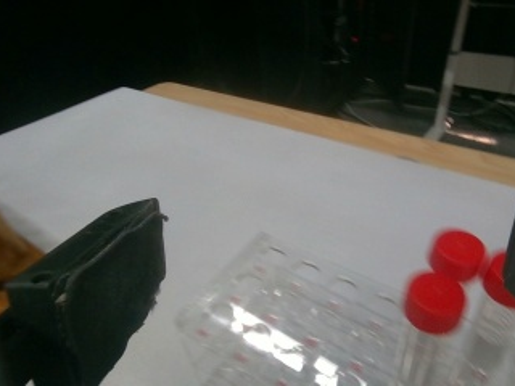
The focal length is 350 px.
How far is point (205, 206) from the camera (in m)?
0.372
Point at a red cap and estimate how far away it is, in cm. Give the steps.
Pixel: (436, 298)
Edge pixels: (425, 330), (443, 275)
Apparent span = √((443 − 425)² + (330 − 275)²) = 58 px
Physical span ≈ 2.1 cm
Distance from the camera = focal length × physical span ÷ apparent span = 350 × 2.1 ÷ 58 = 12.7 cm
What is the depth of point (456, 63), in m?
1.530
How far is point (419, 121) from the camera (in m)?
1.836
